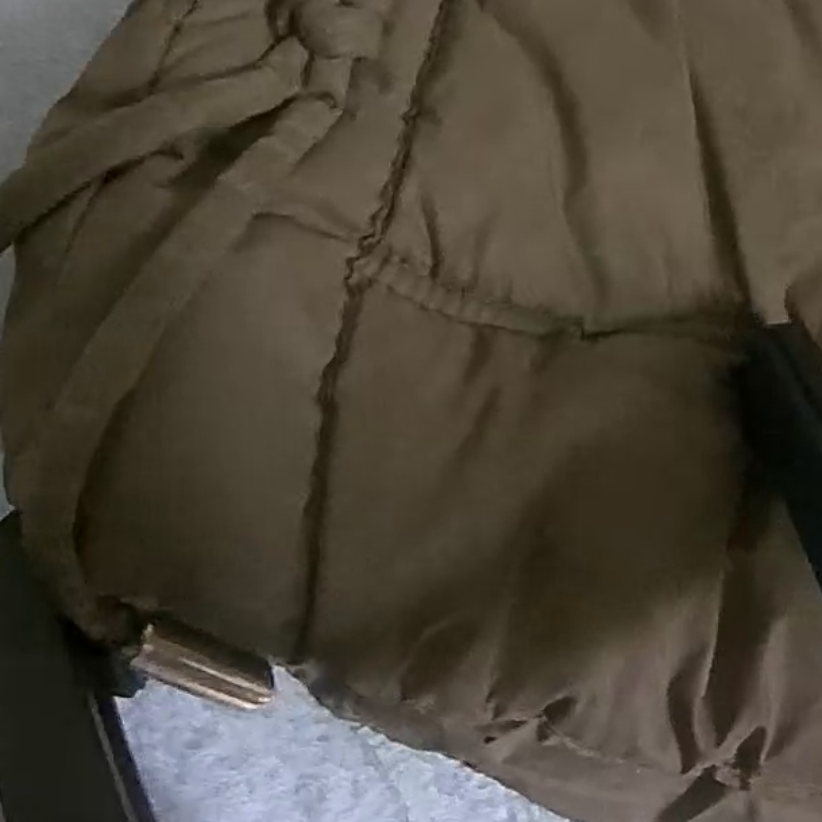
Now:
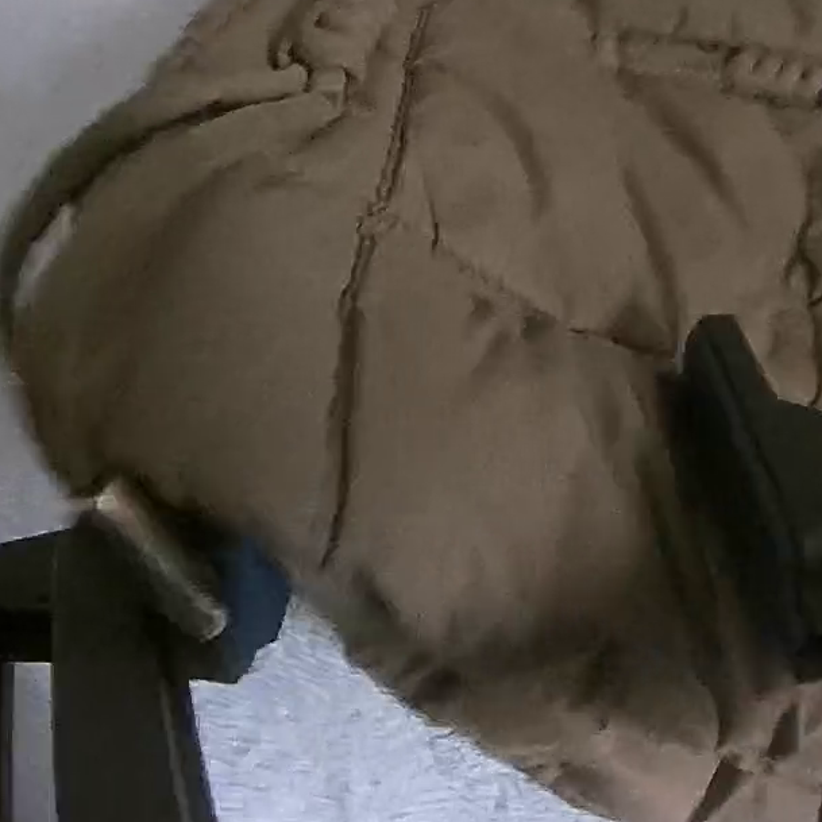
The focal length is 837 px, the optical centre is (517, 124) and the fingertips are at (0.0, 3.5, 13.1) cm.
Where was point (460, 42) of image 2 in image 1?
out of view
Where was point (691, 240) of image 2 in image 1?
[793, 170]
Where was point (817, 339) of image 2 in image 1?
out of view
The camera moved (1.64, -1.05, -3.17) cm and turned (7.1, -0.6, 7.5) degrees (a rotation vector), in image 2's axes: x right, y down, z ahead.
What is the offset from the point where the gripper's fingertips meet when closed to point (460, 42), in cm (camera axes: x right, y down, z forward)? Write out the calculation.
Same point in image 1: out of view, so can't triangulate
Depth by eye ≈ 16.4 cm
Right of the camera = (x − centre x) × depth / focal length = (460 − 517) × 16.4 / 837 = -1.1 cm
Down from the camera = (y − centre y) × depth / focal length = (42 − 124) × 16.4 / 837 = -1.6 cm
From the fingertips = (right, down, depth) − fingertips = (-1.1, -1.6, 16.4) − (0.0, 3.5, 13.1) = (-1.1, -5.1, 3.3) cm
Between the fingers? no
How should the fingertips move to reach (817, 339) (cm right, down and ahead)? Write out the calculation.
Same point in image 1: out of view, so can't triangulate
Depth by eye ≈ 14.1 cm
Right of the camera ≈ 5.4 cm
Down from the camera ≈ 3.9 cm
From the fingertips = (right, down, depth) − fingertips = (5.4, 3.9, 14.1) − (0.0, 3.5, 13.1) = (5.4, 0.4, 1.0) cm
Between the fingers? no
